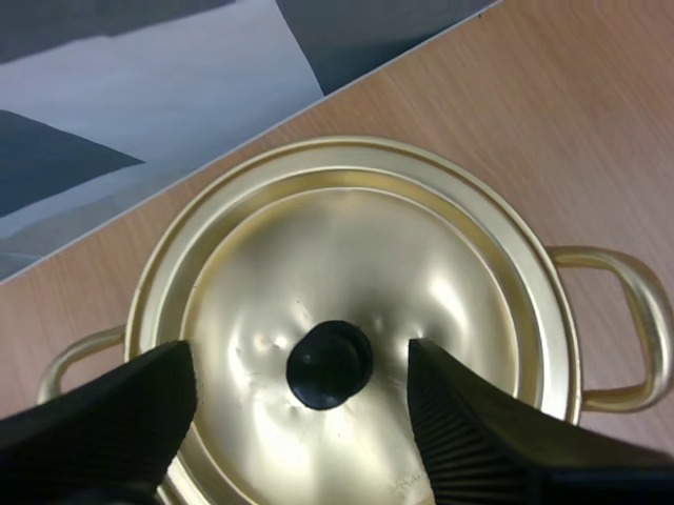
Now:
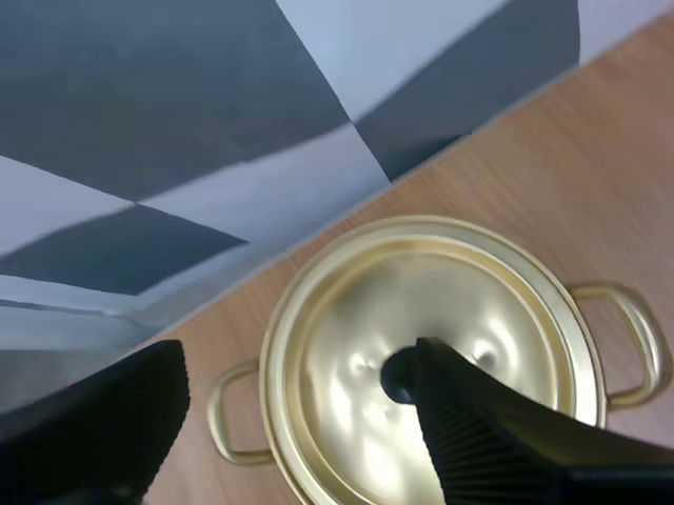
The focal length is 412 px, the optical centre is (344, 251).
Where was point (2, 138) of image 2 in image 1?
out of view
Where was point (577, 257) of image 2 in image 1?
[545, 207]
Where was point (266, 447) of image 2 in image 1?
hidden
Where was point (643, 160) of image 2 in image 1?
[636, 93]
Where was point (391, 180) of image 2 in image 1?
[325, 90]
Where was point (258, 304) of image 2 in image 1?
[143, 242]
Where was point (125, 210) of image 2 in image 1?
out of view
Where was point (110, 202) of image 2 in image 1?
out of view
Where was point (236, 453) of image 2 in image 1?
hidden
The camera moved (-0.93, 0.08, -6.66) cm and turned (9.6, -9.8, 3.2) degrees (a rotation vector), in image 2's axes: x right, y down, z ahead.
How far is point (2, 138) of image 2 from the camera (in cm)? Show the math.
Match in image 1: out of view, so can't triangulate
Depth ≈ 20.1 cm
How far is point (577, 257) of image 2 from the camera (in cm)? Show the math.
Match in image 1: (545, 207)
Lens distortion: small
With the camera's turn undone = (545, 207) rotated by (-9.6, 9.8, -3.2) degrees = (638, 261)
Shift in x = 638 - 577 = 61 px
Pixels from centre = 638 - 344 = 294 px
Depth = (focal length × move right - pixels from centre × move ahead) / shift = (412 × (-0.93) - 294 × (-6.66)) / 61 = (-383.16 - (-1958.04)) / 61 = 1574.88 / 61 = 25.8 cm
